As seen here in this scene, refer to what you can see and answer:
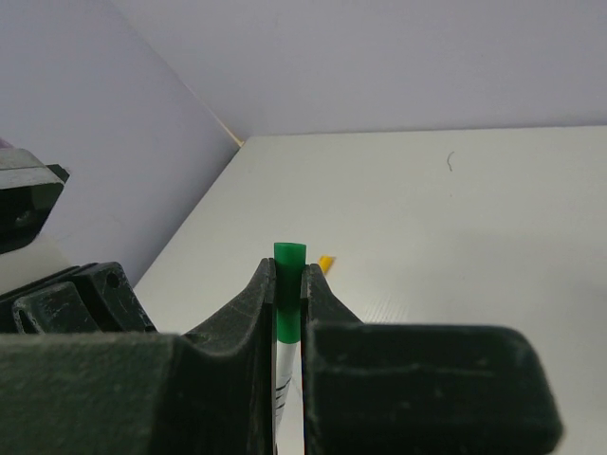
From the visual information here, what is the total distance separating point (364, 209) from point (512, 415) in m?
0.48

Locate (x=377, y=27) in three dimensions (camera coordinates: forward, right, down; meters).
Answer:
(0.441, 0.079, -0.234)

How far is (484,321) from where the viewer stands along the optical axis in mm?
338

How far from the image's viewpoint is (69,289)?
161 millimetres

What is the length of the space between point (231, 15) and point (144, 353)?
1.982 ft

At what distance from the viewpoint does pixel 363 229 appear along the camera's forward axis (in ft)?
1.58

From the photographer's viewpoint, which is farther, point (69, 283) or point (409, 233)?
point (409, 233)

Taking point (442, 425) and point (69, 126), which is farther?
point (69, 126)

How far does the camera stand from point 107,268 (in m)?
0.18

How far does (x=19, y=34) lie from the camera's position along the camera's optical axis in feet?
1.87

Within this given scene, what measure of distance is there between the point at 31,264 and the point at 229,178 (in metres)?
0.60

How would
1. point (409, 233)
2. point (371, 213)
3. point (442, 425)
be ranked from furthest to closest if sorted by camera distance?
1. point (371, 213)
2. point (409, 233)
3. point (442, 425)

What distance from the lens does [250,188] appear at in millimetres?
688

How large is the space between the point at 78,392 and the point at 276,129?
737mm

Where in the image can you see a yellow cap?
(324, 263)

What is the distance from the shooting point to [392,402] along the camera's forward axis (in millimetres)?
30

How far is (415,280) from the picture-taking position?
15.74 inches

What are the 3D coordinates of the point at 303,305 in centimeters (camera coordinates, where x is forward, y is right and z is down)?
(10.0, -0.2, 2.2)

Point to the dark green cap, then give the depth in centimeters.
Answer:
[289,275], 13.0 centimeters
